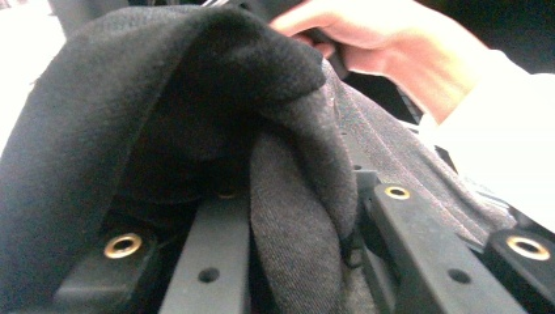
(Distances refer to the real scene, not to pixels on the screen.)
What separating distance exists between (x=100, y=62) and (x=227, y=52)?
0.084 feet

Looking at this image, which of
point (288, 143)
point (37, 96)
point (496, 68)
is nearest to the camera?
point (37, 96)

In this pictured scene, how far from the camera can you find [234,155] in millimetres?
82

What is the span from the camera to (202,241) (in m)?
0.064

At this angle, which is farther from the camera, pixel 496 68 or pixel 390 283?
pixel 496 68

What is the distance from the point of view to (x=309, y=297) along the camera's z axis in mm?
69

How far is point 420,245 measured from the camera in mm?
63

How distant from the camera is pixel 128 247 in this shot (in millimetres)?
67

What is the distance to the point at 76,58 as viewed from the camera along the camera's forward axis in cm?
5.8

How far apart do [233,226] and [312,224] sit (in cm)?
2.0

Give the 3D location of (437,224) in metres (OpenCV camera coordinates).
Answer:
(0.039, 0.016, 0.069)

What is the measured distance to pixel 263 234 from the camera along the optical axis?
7.1cm

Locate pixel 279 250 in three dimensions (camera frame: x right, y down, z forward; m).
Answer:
(0.000, 0.023, 0.070)

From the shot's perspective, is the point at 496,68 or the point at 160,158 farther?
the point at 496,68

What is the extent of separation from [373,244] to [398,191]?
1.6 cm

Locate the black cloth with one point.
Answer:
[131,131]

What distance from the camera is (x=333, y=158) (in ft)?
0.238
